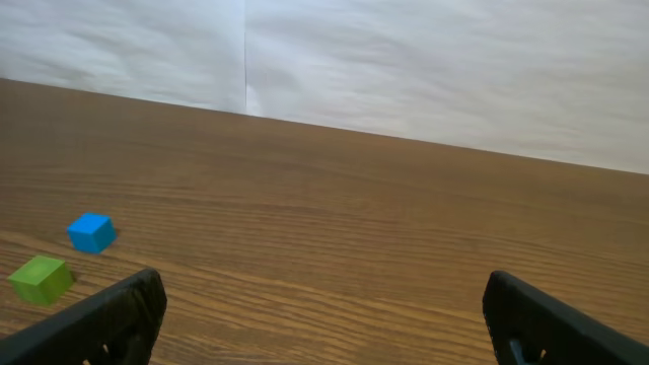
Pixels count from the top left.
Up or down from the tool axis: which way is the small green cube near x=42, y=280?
Down
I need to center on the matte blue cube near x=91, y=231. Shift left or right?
Left
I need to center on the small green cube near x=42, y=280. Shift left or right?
Left
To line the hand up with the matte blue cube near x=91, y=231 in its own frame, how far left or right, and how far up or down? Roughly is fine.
Left 22 centimeters and down 11 centimeters
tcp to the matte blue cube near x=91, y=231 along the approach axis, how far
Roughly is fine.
18 centimeters
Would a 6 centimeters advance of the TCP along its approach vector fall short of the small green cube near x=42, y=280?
Yes
